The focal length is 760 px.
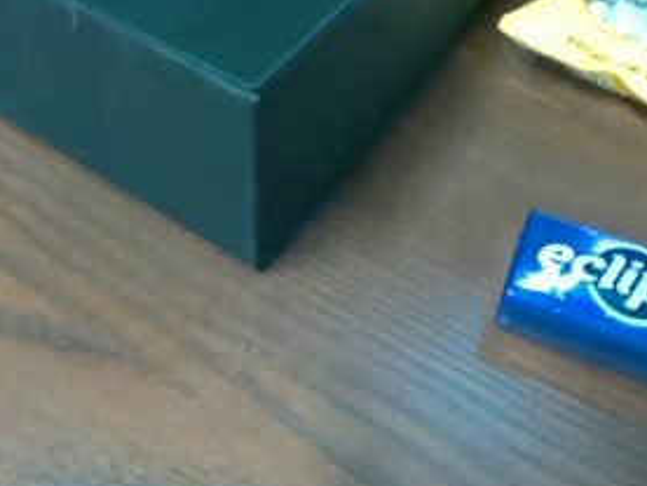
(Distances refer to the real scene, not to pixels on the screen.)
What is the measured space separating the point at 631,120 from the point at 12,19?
23.5 cm

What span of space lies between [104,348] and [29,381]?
0.074ft

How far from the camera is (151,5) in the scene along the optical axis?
12.77 inches

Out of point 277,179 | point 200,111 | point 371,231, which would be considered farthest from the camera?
point 371,231

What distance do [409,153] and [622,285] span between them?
3.70 inches

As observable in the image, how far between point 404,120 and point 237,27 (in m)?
0.08

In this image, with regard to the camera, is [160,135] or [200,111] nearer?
[200,111]

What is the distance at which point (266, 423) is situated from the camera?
22.2 cm

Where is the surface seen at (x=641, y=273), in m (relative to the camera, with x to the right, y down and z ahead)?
(0.099, 0.009, 0.235)

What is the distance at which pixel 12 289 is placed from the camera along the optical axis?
0.793 feet

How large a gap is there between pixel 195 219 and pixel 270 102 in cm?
6.7

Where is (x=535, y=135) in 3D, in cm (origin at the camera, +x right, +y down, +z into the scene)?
(8.4, -4.3, 29.8)

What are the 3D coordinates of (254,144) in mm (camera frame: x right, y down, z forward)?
(-18, -26, 201)

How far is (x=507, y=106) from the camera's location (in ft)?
1.00

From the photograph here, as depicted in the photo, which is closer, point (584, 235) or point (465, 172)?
point (584, 235)

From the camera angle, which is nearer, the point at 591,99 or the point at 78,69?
the point at 78,69

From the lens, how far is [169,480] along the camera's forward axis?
211 millimetres

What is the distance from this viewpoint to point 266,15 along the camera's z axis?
1.068 ft

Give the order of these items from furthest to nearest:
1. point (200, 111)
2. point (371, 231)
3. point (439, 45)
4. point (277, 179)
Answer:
point (439, 45), point (371, 231), point (277, 179), point (200, 111)

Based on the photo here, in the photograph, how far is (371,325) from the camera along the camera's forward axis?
243mm

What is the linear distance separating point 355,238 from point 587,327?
0.08m

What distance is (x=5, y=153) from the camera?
27.3cm

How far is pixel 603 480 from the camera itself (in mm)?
219
